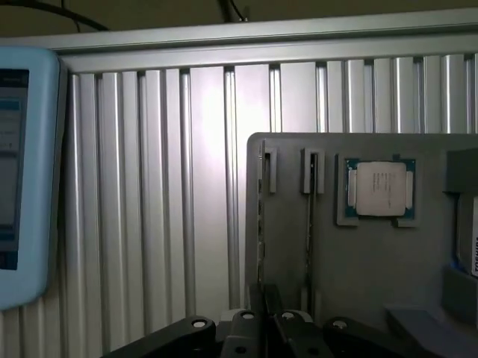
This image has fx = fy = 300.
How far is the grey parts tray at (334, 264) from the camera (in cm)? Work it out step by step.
Actual span ≈ 16.8 cm
Opposite edges: (246, 227), (454, 232)
Span in the image = √((454 - 246)² + (232 - 227)²) = 208 px
Depth = focal length · actual span / span in the image = 300 · 16.8 / 208 = 24.2 cm
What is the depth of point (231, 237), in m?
0.260
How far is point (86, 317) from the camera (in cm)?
26.9
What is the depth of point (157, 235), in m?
0.264
